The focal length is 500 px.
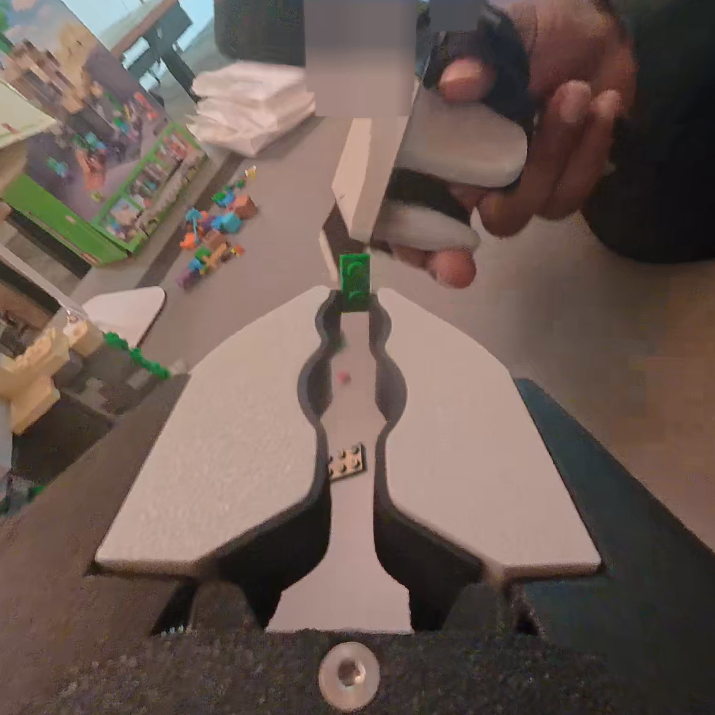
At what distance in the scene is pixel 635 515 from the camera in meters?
0.07

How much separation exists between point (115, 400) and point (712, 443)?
0.34 metres

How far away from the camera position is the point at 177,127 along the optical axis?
0.64 m

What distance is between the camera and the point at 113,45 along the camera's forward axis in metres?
1.72

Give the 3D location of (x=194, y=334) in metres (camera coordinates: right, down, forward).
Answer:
(-0.138, -0.021, 0.427)

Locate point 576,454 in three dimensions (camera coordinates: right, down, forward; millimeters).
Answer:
(35, 15, 80)

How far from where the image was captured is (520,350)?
0.26 metres

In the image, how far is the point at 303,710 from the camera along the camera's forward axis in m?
0.05

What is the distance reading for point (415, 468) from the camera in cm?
7.7

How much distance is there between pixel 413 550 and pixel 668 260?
0.23 meters

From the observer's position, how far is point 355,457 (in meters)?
0.27

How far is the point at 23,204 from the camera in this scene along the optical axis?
1.834 ft

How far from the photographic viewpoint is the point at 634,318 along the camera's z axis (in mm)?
234

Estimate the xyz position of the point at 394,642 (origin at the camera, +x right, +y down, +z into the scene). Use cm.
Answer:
(0.4, 2.9, 5.4)
